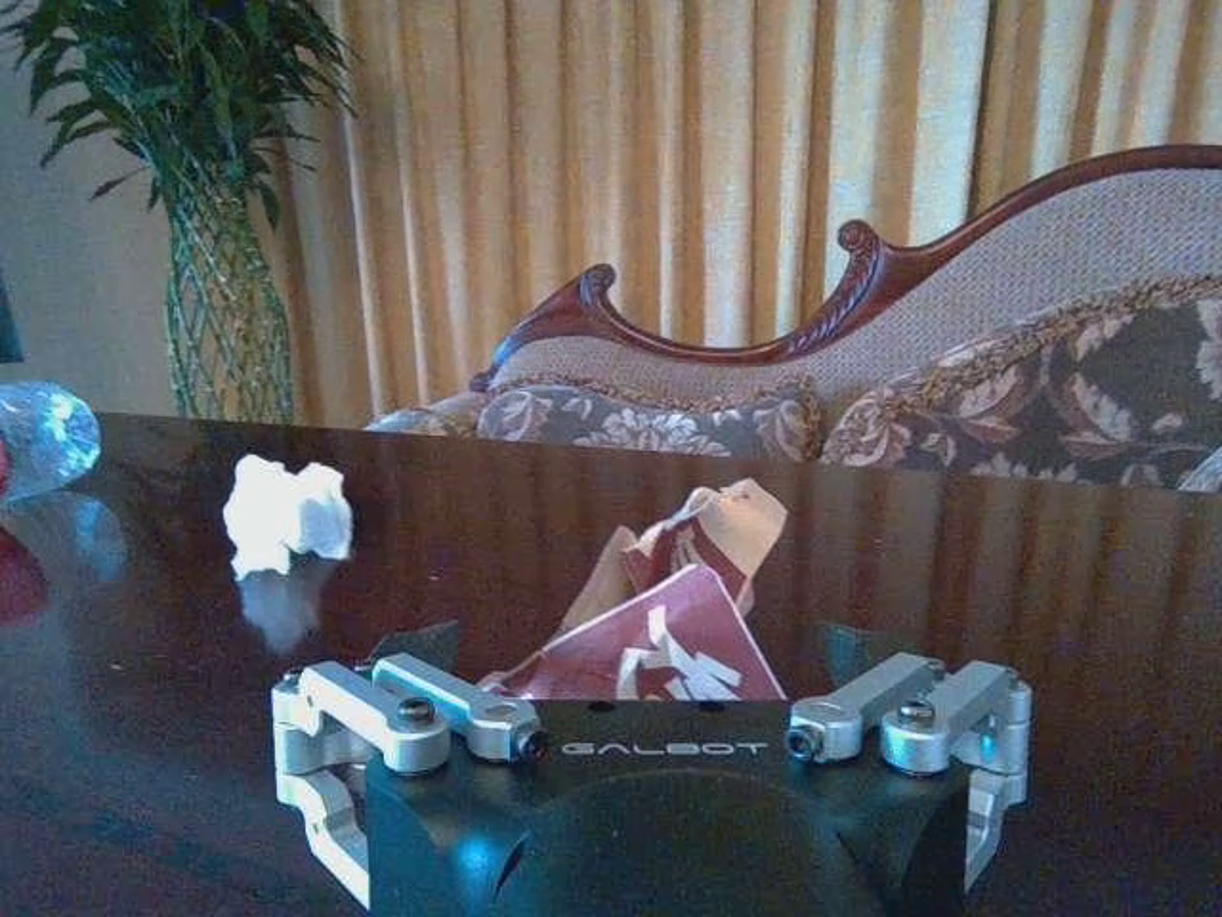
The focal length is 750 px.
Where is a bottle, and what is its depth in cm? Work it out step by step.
Position in the image: (48, 428)
Opposite edges: (49, 383), (49, 490)
Size in the image = 490 − 383 = 107 px
True size ≈ 6.8 cm
Depth = focal length × true size ÷ size in the image = 750 × 6.8 ÷ 107 = 47.7 cm
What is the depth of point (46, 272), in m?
2.302
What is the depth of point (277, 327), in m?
2.028
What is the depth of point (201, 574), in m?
0.353
